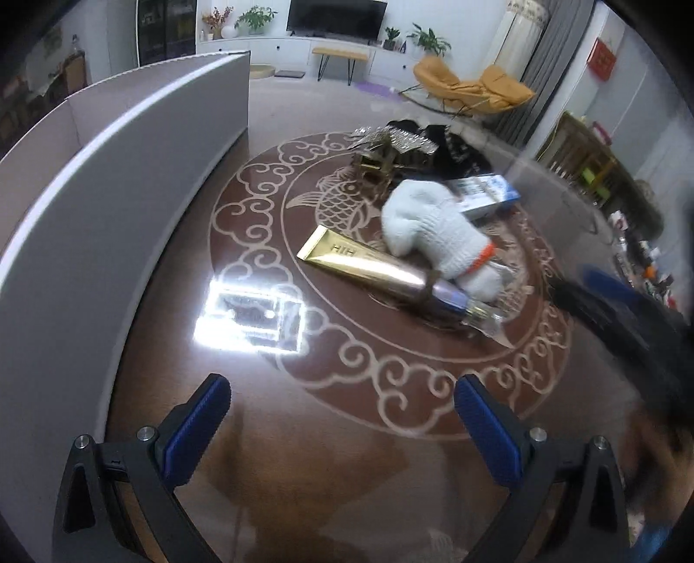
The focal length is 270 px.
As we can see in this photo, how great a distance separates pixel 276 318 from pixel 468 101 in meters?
1.986

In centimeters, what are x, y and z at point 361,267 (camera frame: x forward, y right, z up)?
(17.9, 1.4, 2.2)

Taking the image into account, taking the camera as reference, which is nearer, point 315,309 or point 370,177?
point 315,309

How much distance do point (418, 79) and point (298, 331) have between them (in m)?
2.126

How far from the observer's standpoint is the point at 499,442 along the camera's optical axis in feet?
0.219

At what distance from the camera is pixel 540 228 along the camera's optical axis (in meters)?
0.292

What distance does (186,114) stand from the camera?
13.3 cm

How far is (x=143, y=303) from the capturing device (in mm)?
151

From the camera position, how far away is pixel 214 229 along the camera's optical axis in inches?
7.48

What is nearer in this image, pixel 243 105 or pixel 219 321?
pixel 219 321

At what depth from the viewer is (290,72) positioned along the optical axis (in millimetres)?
1857

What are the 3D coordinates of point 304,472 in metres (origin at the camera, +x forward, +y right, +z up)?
(0.124, -0.020, -0.095)

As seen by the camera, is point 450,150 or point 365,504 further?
point 450,150

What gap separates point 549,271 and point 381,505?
30.6 cm

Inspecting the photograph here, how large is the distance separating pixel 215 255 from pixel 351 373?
126 mm

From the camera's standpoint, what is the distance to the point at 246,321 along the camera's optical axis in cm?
15.9

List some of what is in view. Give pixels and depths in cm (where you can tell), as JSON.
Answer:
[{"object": "white knit glove", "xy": [430, 230], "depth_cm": 18.7}, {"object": "brown patterned table", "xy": [347, 390], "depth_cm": 15.0}, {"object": "glittery gold hair clip", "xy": [386, 150], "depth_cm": 21.7}, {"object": "grey low-walled box", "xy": [109, 208]}]

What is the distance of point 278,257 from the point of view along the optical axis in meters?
0.186
